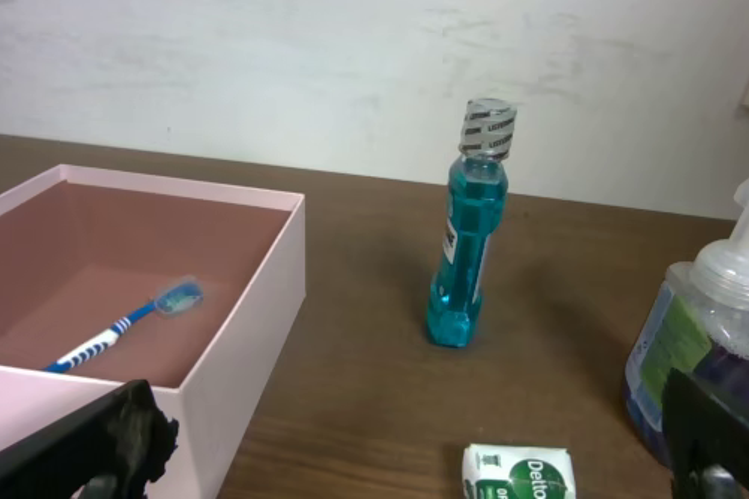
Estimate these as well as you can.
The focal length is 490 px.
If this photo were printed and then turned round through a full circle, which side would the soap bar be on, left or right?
right
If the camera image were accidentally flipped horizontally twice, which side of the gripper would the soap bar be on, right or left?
right
